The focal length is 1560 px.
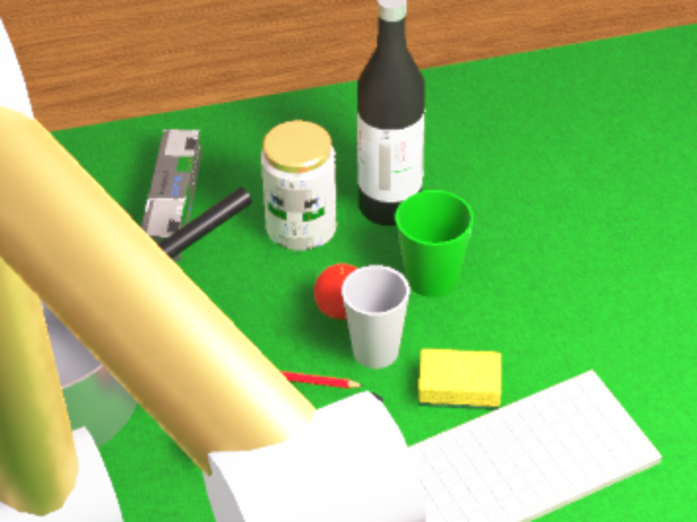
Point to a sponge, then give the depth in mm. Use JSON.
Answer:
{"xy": [460, 379], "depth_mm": 1637}

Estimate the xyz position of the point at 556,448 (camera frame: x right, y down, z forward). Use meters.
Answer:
(0.213, 0.192, 1.591)

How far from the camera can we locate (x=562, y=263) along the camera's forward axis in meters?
1.795

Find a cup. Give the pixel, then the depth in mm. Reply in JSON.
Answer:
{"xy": [375, 328], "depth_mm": 1630}

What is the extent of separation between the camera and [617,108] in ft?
6.503

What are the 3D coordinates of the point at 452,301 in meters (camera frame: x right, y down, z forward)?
(0.118, 0.046, 1.757)

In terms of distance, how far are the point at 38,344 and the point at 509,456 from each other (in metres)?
0.545

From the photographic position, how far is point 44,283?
3.456ft

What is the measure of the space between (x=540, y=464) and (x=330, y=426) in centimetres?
59.9

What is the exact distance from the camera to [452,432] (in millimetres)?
1611

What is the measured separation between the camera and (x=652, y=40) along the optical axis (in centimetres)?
207.8

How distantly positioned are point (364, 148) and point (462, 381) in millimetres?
307

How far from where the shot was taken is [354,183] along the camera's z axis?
1.892 meters

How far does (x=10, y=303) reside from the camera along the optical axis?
1.208 meters

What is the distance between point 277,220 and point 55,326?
0.276 metres

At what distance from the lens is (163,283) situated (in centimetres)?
104.6

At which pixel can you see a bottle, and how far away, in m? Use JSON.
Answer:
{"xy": [389, 118], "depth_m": 1.720}
